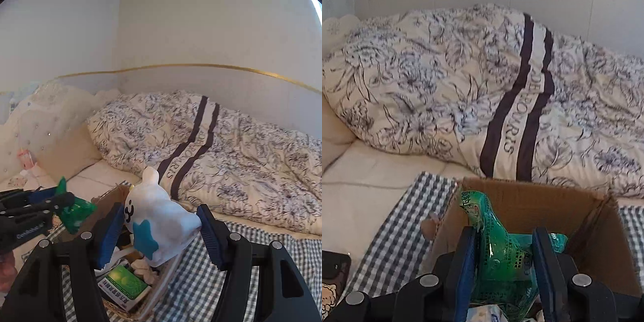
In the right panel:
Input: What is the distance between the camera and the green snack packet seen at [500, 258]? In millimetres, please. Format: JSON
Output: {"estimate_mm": 104}
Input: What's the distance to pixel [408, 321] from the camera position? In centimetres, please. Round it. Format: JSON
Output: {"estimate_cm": 6}
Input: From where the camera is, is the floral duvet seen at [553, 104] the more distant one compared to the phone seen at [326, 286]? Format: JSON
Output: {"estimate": true}
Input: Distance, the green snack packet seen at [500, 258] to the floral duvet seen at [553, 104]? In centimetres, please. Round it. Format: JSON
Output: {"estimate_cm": 66}
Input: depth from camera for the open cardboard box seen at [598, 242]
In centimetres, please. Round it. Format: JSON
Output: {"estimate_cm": 32}
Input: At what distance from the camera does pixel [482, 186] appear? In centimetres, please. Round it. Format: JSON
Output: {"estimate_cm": 34}
